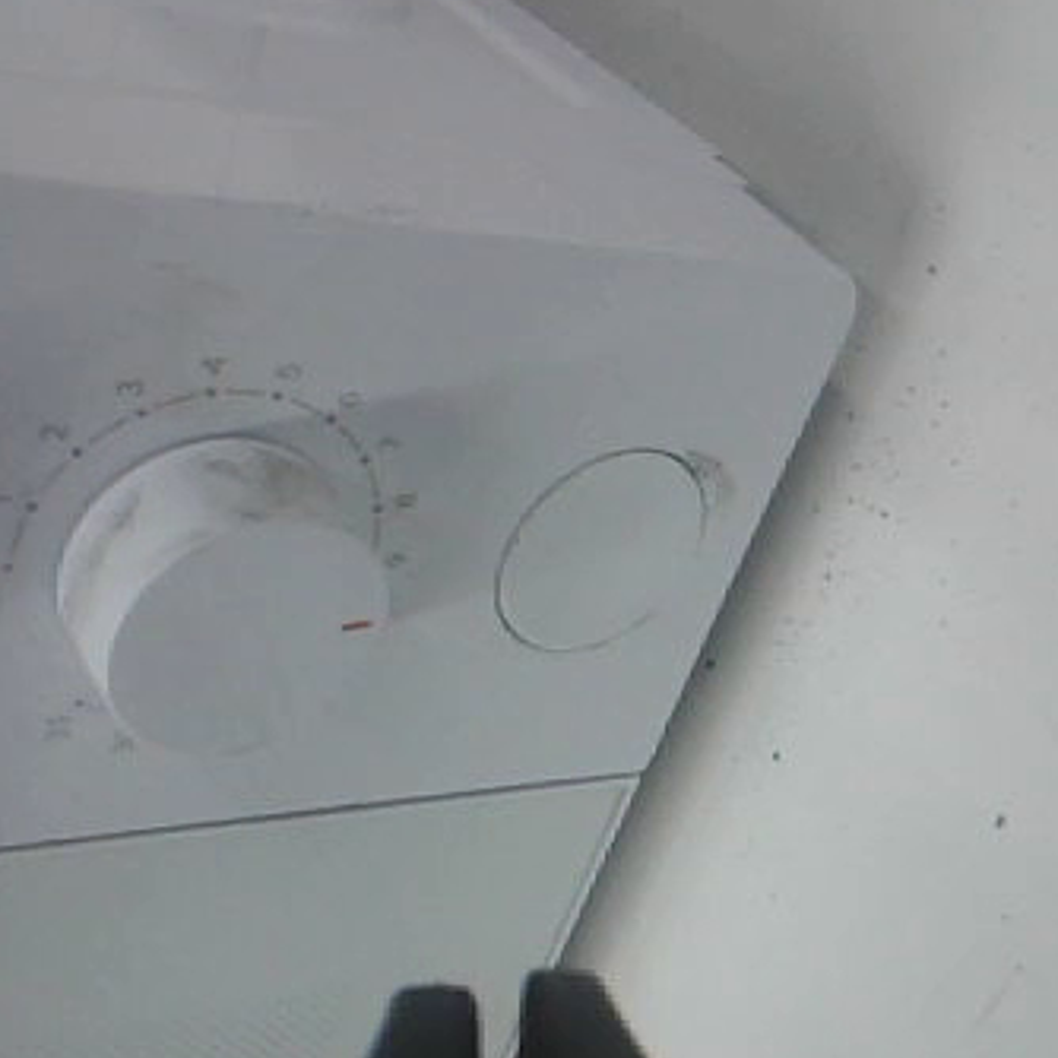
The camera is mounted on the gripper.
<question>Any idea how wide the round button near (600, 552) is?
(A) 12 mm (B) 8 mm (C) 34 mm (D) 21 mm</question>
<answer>(C)</answer>
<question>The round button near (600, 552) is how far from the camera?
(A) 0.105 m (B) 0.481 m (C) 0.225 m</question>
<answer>(C)</answer>
